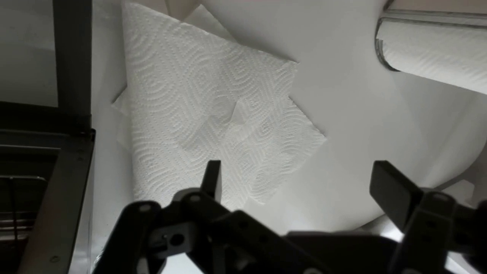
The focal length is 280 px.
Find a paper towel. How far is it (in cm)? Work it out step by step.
Position in the image: (213, 95)
Opposite edges: (128, 108), (292, 101)
Size in pixels = √((292 - 128)² + (108 - 101)²) = 164 px
Physical size ≈ 21.5 cm
Distance from the camera = focal length × physical size / size in pixels = 280 × 21.5 / 164 = 36.7 cm
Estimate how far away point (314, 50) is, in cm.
37.0
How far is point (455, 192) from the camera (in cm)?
58.3
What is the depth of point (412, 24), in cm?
34.1
